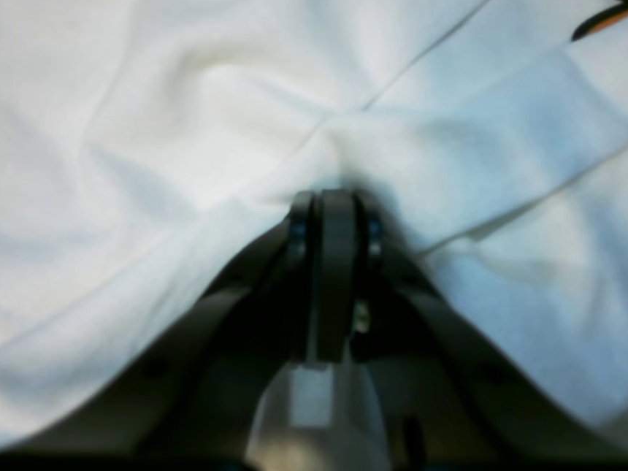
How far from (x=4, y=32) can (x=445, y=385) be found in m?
0.18

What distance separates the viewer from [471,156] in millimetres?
122

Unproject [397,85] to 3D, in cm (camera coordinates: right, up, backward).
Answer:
(2.8, 4.9, -12.9)

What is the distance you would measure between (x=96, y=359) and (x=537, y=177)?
15.5 centimetres

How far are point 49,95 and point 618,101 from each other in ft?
0.62

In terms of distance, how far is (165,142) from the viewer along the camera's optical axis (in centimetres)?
13.7

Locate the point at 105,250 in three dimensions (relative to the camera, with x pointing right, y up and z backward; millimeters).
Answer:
(-72, -5, -140)

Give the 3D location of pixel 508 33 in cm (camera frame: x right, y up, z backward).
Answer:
(6.3, 6.5, -12.6)

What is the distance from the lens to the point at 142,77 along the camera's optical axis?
0.13 meters

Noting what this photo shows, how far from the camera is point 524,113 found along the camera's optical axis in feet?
0.40

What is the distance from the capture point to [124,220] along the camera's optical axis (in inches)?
5.42

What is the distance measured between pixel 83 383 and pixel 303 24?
14.1 cm

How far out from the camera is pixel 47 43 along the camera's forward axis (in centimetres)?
14.3

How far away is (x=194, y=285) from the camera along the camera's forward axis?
12.7 centimetres

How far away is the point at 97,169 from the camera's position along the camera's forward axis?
0.442 feet

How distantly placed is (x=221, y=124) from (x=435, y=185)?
0.07 metres

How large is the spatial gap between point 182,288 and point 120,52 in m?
0.08

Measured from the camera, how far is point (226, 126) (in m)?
0.14
